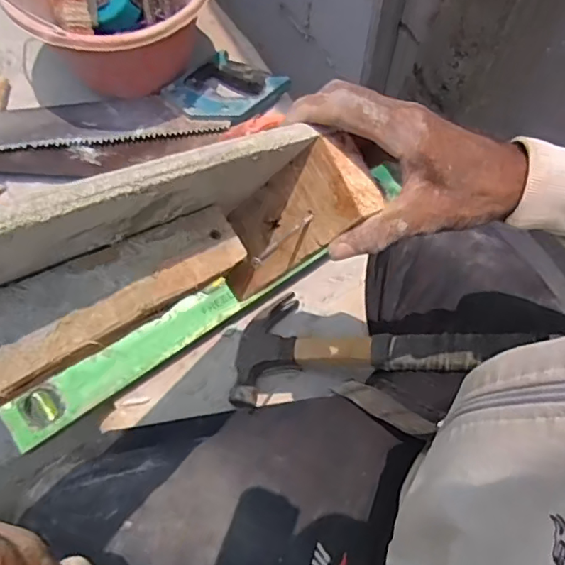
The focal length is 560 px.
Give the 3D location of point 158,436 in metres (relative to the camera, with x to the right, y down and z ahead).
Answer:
(-0.125, 0.155, 0.571)

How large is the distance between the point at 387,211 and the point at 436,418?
0.861 feet

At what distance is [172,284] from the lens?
0.927 ft

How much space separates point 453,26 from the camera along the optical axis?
1.993 ft

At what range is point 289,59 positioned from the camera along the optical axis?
3.487ft

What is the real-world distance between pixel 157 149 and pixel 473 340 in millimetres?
453

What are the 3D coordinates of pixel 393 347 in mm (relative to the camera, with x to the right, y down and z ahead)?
(113, 66, 569)

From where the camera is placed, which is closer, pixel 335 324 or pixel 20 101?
pixel 335 324

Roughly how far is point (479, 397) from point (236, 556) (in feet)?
0.906

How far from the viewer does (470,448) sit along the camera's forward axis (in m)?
0.290

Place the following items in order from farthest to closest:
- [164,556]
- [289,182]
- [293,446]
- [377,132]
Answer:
[293,446], [164,556], [289,182], [377,132]

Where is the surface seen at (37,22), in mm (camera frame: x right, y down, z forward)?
(-273, -290, 617)

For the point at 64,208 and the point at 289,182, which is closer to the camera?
the point at 64,208

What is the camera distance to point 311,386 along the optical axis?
2.073 feet

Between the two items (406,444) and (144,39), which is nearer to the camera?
(406,444)

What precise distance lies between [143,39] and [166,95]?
0.432ft

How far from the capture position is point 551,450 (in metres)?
0.237

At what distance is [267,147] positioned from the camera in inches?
11.55

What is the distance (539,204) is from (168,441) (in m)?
0.405

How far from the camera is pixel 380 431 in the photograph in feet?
1.721

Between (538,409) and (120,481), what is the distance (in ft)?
1.305

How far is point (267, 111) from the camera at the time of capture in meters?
0.749

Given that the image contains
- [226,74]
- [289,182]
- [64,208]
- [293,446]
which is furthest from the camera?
[226,74]
